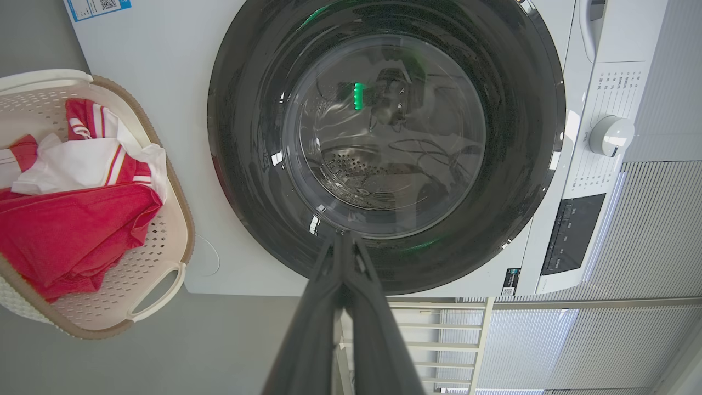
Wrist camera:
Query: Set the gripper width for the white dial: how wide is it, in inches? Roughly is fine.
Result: 2 inches
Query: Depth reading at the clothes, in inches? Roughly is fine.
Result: 12 inches
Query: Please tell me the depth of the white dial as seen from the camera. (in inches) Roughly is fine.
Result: 12 inches
